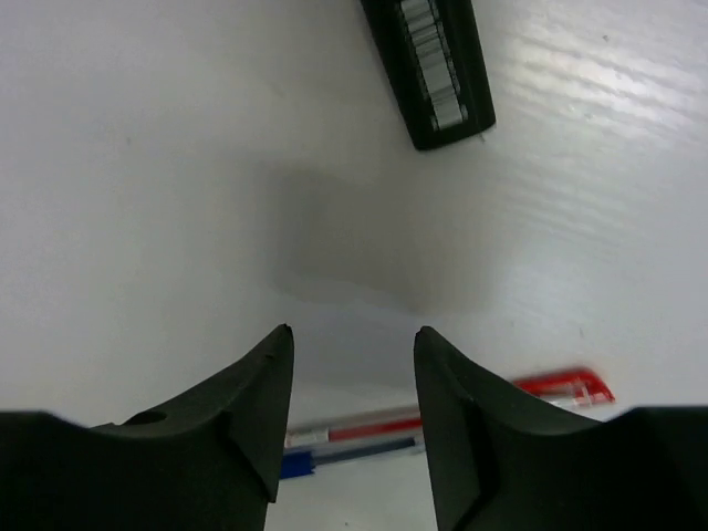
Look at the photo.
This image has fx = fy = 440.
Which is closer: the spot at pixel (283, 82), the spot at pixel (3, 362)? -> spot at pixel (283, 82)
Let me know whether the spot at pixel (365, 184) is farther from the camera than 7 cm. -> yes
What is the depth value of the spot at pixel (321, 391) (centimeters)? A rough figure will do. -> 18
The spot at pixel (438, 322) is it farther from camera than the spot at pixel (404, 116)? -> yes
